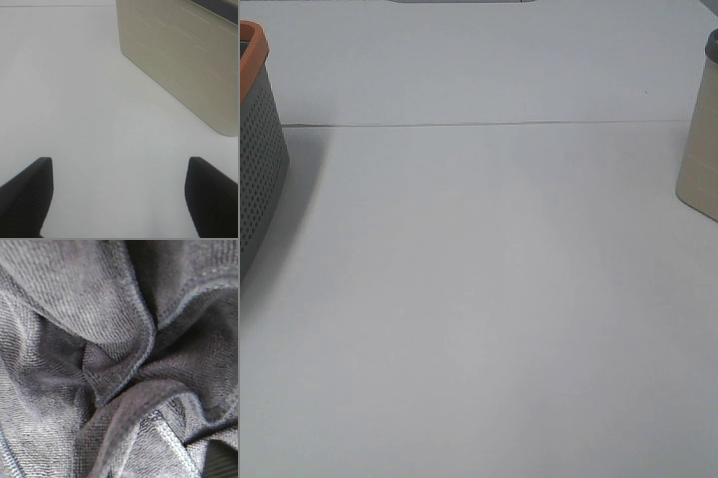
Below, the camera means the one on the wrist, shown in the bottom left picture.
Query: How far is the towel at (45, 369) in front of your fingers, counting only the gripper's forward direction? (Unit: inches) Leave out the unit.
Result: 2.0
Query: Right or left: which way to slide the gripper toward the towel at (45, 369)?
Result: left
